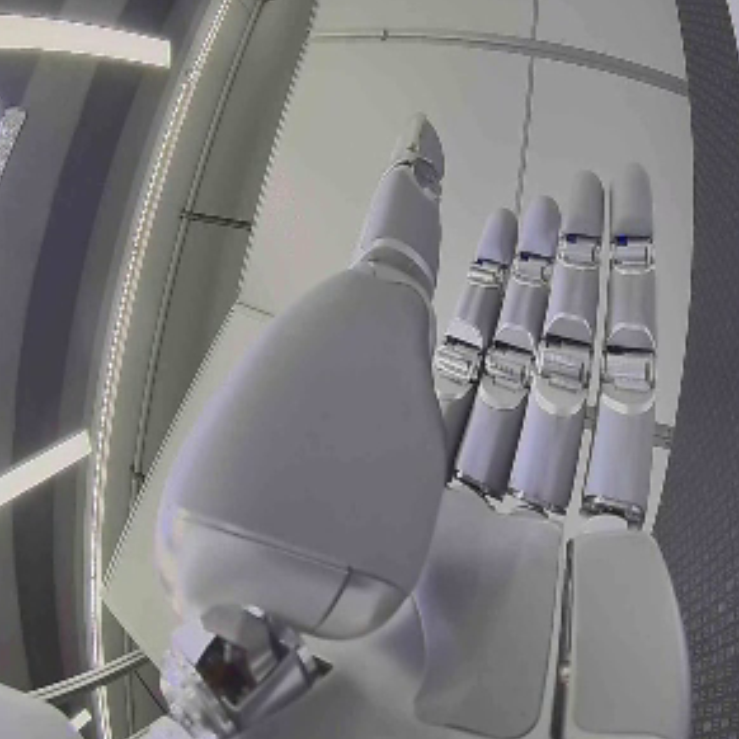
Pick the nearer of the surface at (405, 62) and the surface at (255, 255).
the surface at (405, 62)
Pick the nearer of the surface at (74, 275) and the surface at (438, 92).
the surface at (438, 92)
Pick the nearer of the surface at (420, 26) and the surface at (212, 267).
the surface at (420, 26)
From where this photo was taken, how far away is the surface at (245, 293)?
Approximately 1.138 meters.
